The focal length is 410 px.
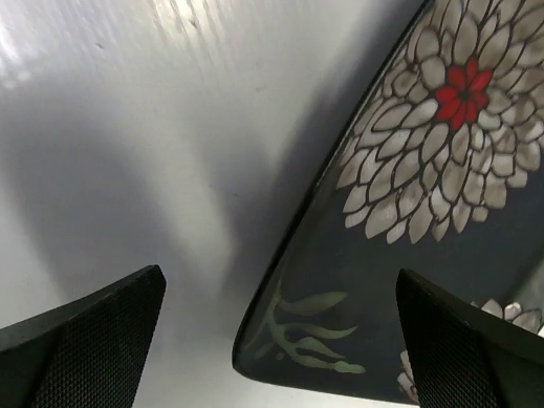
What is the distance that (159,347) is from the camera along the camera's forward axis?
0.168 metres

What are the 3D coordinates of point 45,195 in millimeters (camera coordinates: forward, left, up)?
(131, 70, 2)

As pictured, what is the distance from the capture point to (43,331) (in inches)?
3.42

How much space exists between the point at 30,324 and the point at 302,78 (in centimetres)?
10.9

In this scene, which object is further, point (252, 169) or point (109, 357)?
point (252, 169)

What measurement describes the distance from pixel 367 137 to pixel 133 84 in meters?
0.080

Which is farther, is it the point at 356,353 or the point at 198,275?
the point at 356,353

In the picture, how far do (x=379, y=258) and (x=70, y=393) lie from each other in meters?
0.128

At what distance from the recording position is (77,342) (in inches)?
3.65

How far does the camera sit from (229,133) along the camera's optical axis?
14.3 centimetres

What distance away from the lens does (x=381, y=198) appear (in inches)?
6.45

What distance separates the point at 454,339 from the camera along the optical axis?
0.092m

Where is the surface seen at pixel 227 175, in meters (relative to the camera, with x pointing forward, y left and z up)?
(0.149, 0.016, 0.010)

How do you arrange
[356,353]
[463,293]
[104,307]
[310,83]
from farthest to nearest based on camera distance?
[463,293] > [356,353] > [310,83] > [104,307]

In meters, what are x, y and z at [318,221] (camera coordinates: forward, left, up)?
(0.152, -0.017, -0.007)

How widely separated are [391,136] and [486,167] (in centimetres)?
5.9

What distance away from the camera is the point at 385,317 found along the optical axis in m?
0.191

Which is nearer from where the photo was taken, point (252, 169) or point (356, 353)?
point (252, 169)

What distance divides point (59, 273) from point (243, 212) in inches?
2.63

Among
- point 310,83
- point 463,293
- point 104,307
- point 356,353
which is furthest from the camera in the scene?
point 463,293

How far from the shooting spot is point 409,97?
5.84 inches

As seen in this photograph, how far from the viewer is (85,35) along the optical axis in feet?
0.388

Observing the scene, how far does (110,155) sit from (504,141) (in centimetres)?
16.0
